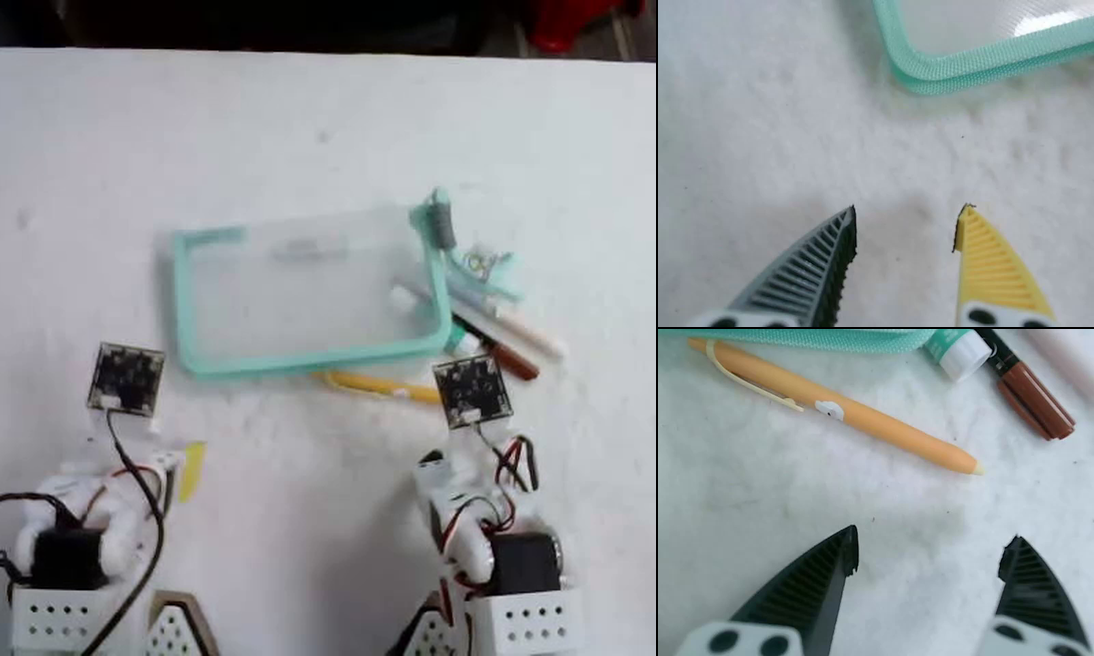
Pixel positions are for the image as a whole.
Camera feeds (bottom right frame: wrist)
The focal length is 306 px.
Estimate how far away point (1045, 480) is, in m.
0.14
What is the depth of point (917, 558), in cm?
13.8
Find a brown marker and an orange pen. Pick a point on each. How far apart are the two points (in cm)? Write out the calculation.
Brown marker: pixel (1033, 396), depth ~ 14.0 cm
Orange pen: pixel (842, 415), depth ~ 13.8 cm
Gap in the image plane ~ 8.7 cm
Depth gap = 14.0 - 13.8 = 0.2 cm
Distance = sqrt(gap in the image plane**2 + depth gap**2) = sqrt(8.7**2 + 0.2**2) = 8.7 cm
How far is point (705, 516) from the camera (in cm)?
13.7
